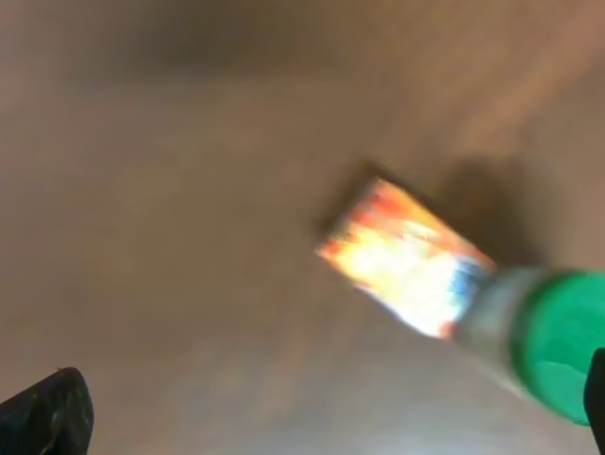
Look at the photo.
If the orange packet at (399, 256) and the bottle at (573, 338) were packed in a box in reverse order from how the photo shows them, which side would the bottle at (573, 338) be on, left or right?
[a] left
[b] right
a

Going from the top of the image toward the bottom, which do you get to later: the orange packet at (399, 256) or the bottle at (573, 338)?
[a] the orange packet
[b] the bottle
b

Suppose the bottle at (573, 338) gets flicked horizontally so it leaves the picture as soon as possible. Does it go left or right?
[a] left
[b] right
b

